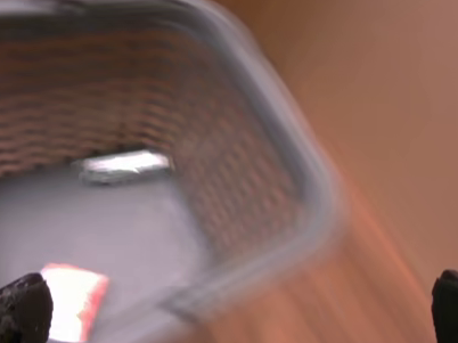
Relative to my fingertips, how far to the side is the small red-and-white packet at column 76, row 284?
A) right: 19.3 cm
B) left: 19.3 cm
B) left: 19.3 cm

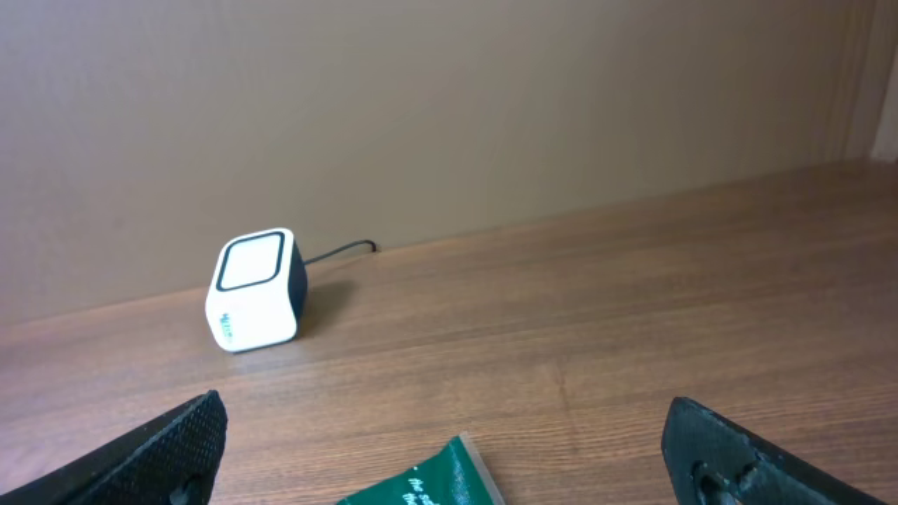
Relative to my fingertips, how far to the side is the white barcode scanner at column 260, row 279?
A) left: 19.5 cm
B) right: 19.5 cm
A) left: 19.5 cm

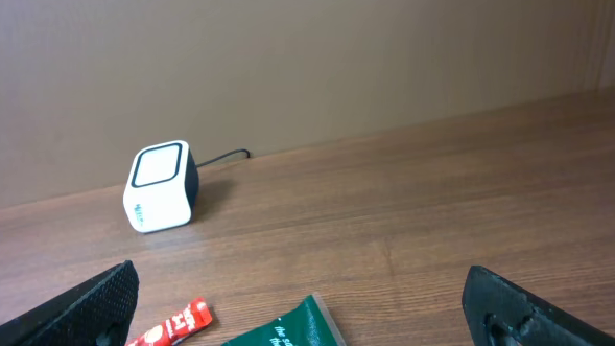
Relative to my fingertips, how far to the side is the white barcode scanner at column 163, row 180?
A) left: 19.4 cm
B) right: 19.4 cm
A) left: 19.4 cm

